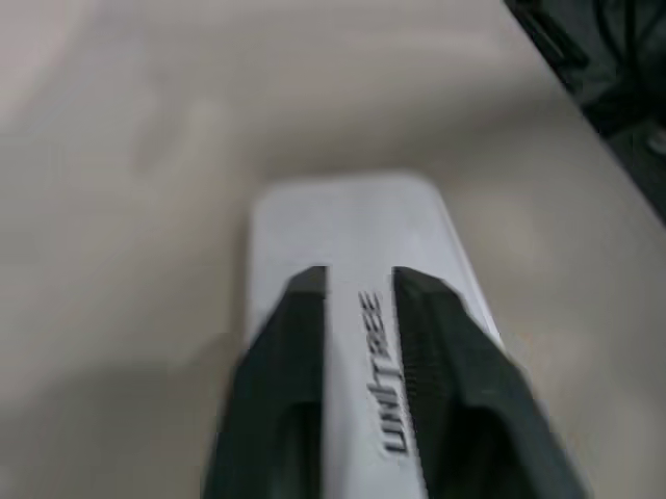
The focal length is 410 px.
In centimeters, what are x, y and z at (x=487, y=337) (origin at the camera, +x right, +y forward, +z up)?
(2.6, 6.8, -1.5)

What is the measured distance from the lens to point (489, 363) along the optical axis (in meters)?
0.064

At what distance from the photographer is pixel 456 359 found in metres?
0.064

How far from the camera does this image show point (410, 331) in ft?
0.262

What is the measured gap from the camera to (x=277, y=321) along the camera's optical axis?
71mm

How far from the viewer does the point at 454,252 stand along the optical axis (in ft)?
0.490

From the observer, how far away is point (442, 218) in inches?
6.31

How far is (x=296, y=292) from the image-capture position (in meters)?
0.079

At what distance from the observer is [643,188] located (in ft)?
0.672

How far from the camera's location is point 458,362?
0.064m
